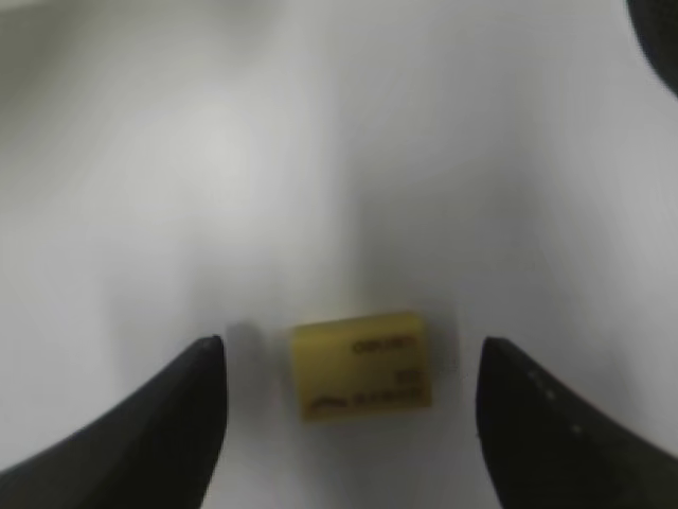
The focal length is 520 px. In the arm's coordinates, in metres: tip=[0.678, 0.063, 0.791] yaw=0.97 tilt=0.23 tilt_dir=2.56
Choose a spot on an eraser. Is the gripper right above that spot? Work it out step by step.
Eraser: pixel (362, 364)
Going straight down, the gripper lands at: (348, 368)
Gap right in the picture: about 0.003 m
Gap up in the picture: about 0.001 m
Picture right, in the arm's axes = (cos(yaw), sin(yaw)) = (cos(0.97), sin(0.97)) = (0.565, 0.825)
Picture up, in the arm's axes = (-sin(yaw), cos(yaw)) = (-0.825, 0.565)
Move = gap right * picture right + gap up * picture up = 0.003 * (0.565, 0.825) + 0.001 * (-0.825, 0.565) = (0.001, 0.003) m
Goal = tip + move = (0.678, 0.063) + (0.001, 0.003) = (0.679, 0.066) m
Length of the move = sqrt(0.001^2 + 0.003^2) = 0.003 m
Lined up (within 0.02 m)? 0.003 < 0.02, so yes
